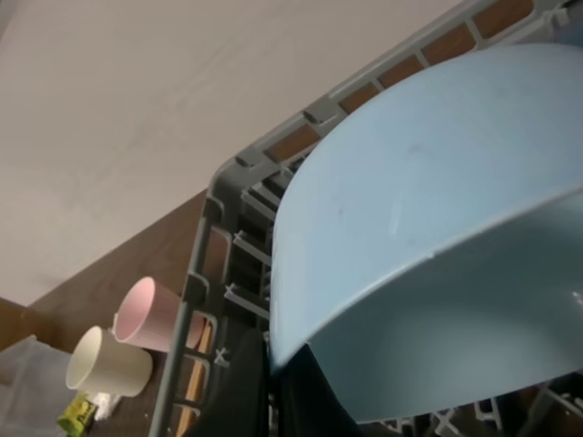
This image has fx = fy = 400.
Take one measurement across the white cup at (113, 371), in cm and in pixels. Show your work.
Physical size ≈ 10.3 cm
Edges: (73, 352), (144, 387)
Apparent size = √((144 - 73)² + (387 - 352)²) = 79 px
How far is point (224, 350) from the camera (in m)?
0.357
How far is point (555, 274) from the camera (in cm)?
13.9
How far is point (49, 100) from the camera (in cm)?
58.0
